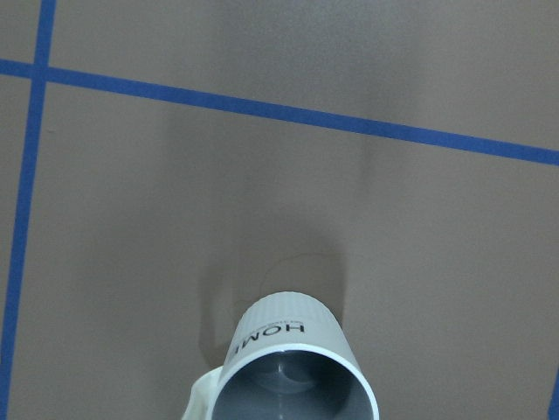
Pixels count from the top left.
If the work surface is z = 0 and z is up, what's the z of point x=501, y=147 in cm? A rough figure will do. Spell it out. Zero centimetres
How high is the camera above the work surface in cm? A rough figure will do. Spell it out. Twenty-eight centimetres
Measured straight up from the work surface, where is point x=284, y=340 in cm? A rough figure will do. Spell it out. Nine centimetres
